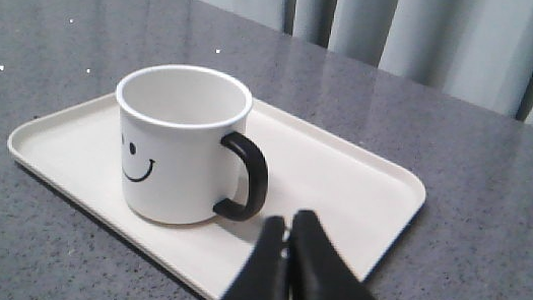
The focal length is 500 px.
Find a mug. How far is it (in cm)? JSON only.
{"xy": [183, 113], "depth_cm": 39.9}
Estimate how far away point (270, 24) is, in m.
0.772
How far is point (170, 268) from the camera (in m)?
0.319
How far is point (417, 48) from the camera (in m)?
0.665
